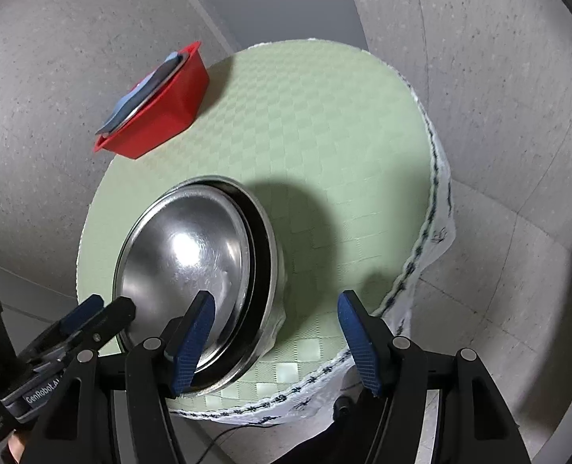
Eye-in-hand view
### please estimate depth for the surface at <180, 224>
~15.3 cm

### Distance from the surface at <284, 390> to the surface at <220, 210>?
~12.1 cm

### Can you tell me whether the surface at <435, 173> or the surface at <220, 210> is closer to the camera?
the surface at <220, 210>

